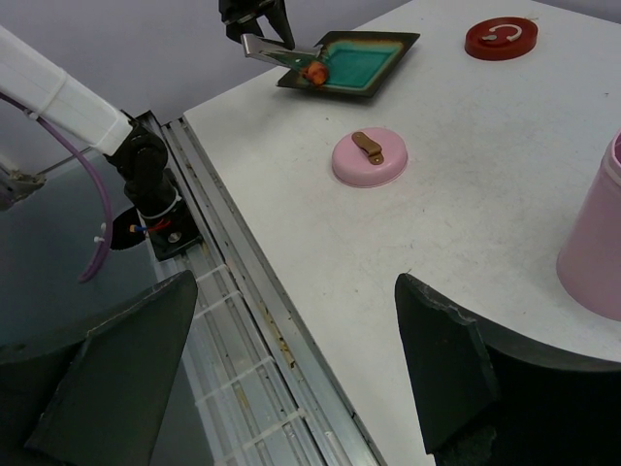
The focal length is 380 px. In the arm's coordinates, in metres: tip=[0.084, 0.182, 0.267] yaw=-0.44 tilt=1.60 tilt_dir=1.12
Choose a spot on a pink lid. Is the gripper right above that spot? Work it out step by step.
Pink lid: at (359, 169)
Where the gripper would land: (369, 439)
Error right in the picture ≈ 0.022 m, ignoring height (the point only appears left of the landing spot because of the viewpoint)
Error up in the picture ≈ 0.329 m
Picture right, in the arm's axes = (cos(yaw), sin(yaw)) = (cos(-0.44), sin(-0.44)) = (0.905, -0.426)
Picture up, in the arm's axes = (-sin(yaw), cos(yaw)) = (0.426, 0.905)
Move = error right × picture right + error up × picture up = 0.022 × (0.905, -0.426) + 0.329 × (0.426, 0.905) = (0.160, 0.288) m
Goal = tip + move = (0.084, 0.182) + (0.160, 0.288) = (0.244, 0.470) m
Length of the move = √(0.160² + 0.288²) = 0.329 m
Lined up (within 0.02 m)? 0.329 ≥ 0.02, so no
